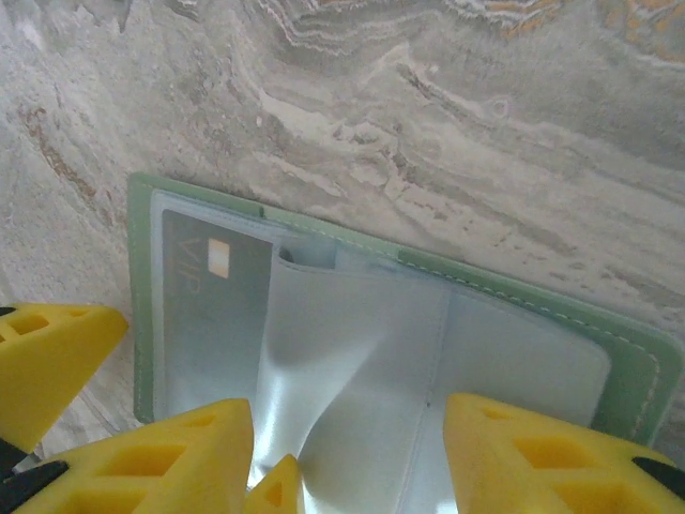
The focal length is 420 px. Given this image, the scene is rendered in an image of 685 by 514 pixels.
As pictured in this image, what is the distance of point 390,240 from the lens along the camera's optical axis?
105 mm

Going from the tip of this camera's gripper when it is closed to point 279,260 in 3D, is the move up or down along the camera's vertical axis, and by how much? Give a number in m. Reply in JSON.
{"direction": "up", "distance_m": 0.035}

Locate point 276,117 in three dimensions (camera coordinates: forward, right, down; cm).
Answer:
(11.7, -1.9, -3.9)

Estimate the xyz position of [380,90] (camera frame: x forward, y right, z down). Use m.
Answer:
(0.099, 0.009, -0.040)

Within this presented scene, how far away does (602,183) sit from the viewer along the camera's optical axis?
0.079 meters

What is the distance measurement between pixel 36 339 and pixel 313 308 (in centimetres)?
10.8

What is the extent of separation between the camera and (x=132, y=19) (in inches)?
5.63

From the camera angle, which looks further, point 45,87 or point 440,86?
point 45,87

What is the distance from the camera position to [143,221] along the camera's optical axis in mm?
160

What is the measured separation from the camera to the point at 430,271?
9.8 centimetres

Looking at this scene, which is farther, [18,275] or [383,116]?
[18,275]

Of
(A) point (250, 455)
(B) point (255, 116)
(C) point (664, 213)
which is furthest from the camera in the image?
(B) point (255, 116)

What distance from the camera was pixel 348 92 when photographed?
0.104 meters

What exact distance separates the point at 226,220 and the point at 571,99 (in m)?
0.095

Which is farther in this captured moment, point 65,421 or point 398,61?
point 65,421

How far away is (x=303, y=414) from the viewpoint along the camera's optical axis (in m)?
0.119

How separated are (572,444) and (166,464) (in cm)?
6.9

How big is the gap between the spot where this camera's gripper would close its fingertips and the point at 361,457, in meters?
0.029

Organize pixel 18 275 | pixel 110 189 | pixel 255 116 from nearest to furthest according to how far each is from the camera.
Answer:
pixel 255 116
pixel 110 189
pixel 18 275

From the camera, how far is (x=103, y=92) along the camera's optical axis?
6.31 inches

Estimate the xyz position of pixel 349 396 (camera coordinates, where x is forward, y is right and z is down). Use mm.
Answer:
(111, 1, 37)

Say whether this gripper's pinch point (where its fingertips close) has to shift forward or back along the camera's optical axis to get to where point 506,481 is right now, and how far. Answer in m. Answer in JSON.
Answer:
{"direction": "back", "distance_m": 0.032}

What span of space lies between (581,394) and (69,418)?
0.860ft

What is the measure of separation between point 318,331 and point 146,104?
4.11 inches

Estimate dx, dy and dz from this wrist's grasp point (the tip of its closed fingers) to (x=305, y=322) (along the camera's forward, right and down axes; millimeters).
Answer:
(16, -11, -18)

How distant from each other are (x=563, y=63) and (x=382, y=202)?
1.85 inches

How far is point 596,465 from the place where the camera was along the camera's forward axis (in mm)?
63
